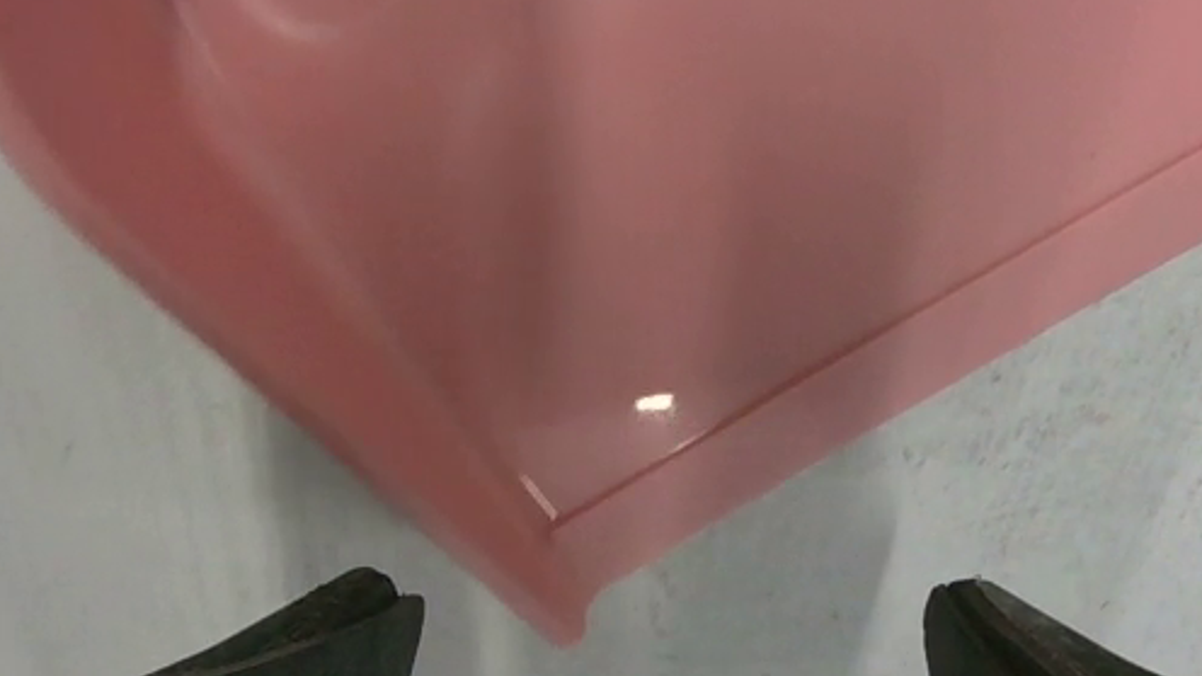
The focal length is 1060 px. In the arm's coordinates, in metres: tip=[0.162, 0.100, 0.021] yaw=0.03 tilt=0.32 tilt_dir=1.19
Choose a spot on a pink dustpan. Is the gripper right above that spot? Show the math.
Pink dustpan: pixel (604, 173)
Going straight down, the gripper lands at: (650, 520)
Offset right in the image ~ -0.004 m
Offset up in the image ~ 0.055 m
Image right, in the arm's axes = (cos(yaw), sin(yaw)) = (cos(0.03), sin(0.03)) = (1.000, 0.030)
Image up, in the arm's axes = (-sin(yaw), cos(yaw)) = (-0.030, 1.000)
Move = offset right * image right + offset up * image up = -0.004 * (1.000, 0.030) + 0.055 * (-0.030, 1.000) = (-0.006, 0.055) m
Goal = tip + move = (0.162, 0.100) + (-0.006, 0.055) = (0.156, 0.155) m
Distance to move = sqrt((-0.006)**2 + 0.055**2) = 0.055 m
Lined up (within 0.02 m)? 0.055 >= 0.02, so no
